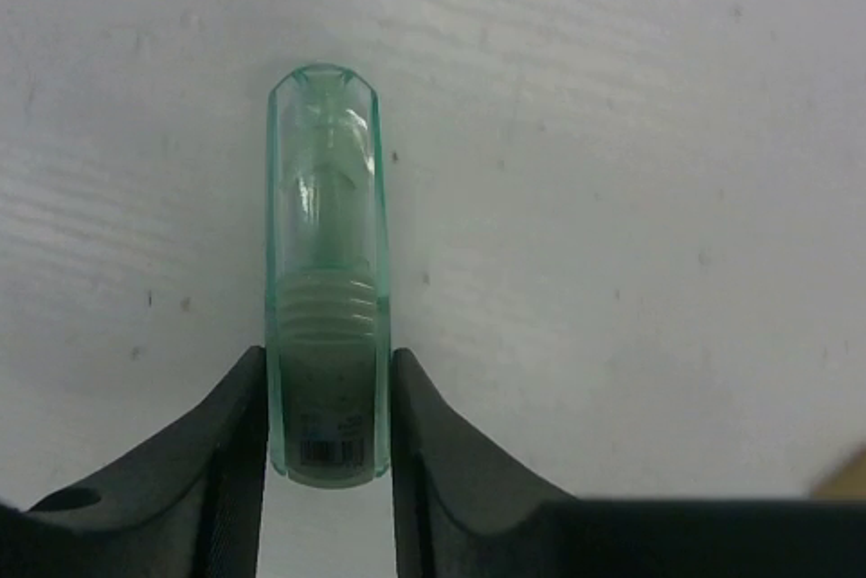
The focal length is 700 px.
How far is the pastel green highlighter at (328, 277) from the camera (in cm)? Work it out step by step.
True size ≈ 8.0 cm
Edges: (328, 65), (328, 487)
Size in the image = 487 - 65 = 422 px
Depth = focal length × true size / size in the image = 700 × 8.0 / 422 = 13.3 cm
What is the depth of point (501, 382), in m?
0.17
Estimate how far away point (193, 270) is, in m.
0.15
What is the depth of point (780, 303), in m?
0.17
